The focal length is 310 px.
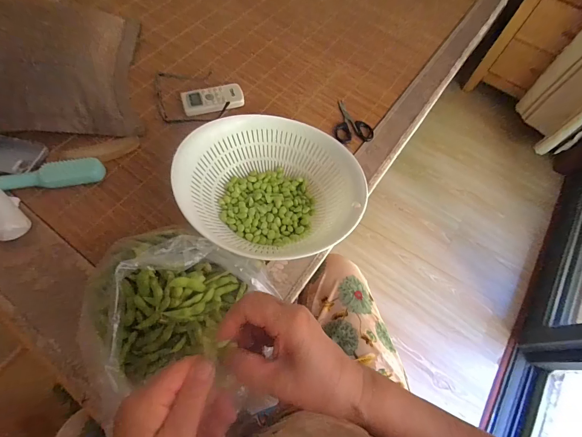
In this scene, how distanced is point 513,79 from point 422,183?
1.858 feet

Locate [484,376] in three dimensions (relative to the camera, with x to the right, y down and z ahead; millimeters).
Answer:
(570, 464, 898)

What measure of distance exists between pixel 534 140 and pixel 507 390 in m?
0.880

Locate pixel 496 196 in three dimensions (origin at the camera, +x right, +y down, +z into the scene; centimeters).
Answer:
(81.1, -8.5, 120.4)

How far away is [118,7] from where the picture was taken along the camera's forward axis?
760 millimetres

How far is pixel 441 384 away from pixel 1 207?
1.090 meters

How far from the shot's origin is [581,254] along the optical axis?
0.988m

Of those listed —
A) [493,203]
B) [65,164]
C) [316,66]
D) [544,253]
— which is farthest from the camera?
[493,203]

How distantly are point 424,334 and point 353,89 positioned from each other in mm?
755

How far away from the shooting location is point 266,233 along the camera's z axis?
19.00 inches

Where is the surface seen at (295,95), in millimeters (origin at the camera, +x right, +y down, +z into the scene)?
(9, -272, 677)

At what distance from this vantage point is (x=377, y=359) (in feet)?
1.576

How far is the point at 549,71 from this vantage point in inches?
45.12

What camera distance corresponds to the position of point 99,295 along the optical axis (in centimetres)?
41.0

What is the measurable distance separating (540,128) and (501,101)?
0.591ft

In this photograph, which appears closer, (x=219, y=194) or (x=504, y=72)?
(x=219, y=194)

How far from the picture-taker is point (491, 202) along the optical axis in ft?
3.985

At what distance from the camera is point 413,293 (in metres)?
1.000

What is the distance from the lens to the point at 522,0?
113.0 cm

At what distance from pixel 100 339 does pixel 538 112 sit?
1.580m

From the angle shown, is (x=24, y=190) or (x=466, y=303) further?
(x=466, y=303)

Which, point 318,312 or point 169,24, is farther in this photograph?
point 169,24

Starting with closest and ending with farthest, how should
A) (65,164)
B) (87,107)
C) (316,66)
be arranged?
(65,164)
(87,107)
(316,66)
